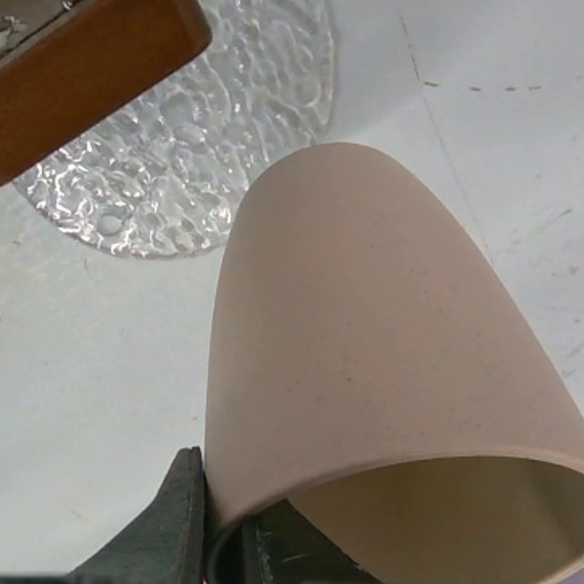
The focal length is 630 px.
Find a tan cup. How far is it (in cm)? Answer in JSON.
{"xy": [389, 397], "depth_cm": 10.0}
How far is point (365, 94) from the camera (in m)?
0.224
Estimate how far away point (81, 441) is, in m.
0.291
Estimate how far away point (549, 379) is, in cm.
11.2
